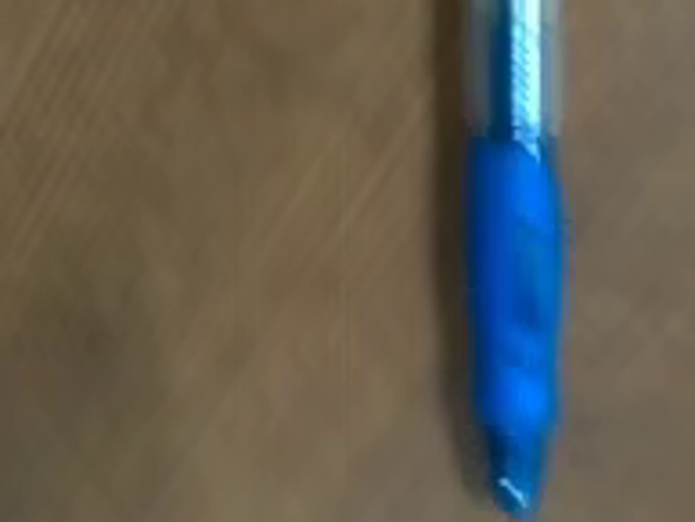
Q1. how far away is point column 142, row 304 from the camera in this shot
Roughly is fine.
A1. 17 cm

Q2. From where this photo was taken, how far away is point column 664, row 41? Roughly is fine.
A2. 15 cm

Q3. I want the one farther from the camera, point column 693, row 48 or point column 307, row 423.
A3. point column 307, row 423

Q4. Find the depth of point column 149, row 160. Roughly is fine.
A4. 17 cm

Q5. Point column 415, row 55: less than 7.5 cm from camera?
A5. no

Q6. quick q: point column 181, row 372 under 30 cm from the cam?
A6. yes

